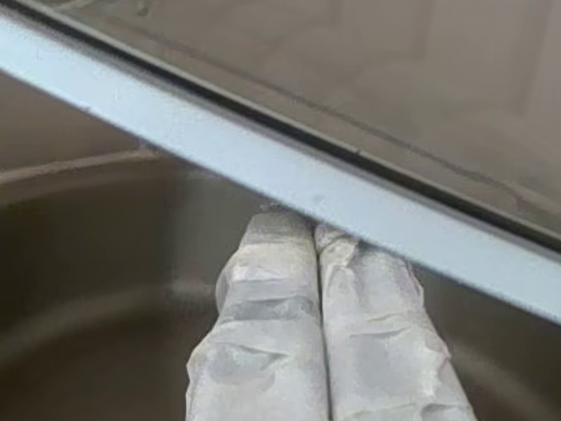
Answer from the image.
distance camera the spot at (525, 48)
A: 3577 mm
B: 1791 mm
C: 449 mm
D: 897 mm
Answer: C: 449 mm
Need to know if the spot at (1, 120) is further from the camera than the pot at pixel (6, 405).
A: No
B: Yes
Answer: B: Yes
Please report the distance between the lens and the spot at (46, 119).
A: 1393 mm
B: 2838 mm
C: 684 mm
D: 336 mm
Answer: C: 684 mm
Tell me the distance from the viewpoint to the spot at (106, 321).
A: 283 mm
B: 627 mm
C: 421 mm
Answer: C: 421 mm
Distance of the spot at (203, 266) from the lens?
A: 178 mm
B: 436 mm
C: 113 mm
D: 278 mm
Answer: B: 436 mm
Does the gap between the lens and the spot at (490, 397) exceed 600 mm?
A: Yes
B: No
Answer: B: No
